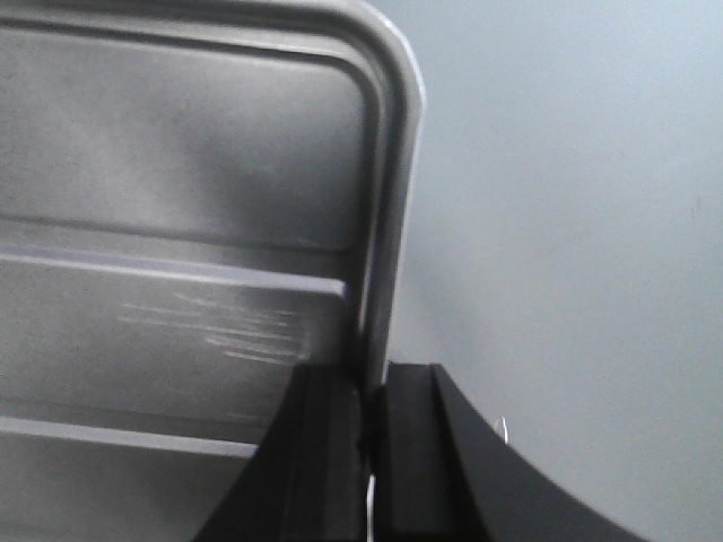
Is the distance from the camera to pixel (69, 215) smaller than the distance from the camera to pixel (381, 513)? Reply YES or NO.
NO.
which of pixel (233, 439) and pixel (188, 134) does the camera see from farther away
pixel (233, 439)
How far does the camera sit from pixel (198, 308), in millimetres?
115
What is the depth value of pixel (29, 376), in millimetres?
122
